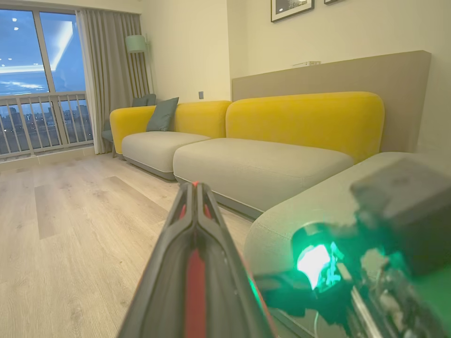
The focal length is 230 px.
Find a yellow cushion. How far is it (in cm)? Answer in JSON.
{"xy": [331, 121], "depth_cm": 143.9}
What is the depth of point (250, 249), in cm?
71.8
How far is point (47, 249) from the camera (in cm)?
122.4
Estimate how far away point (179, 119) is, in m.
2.843
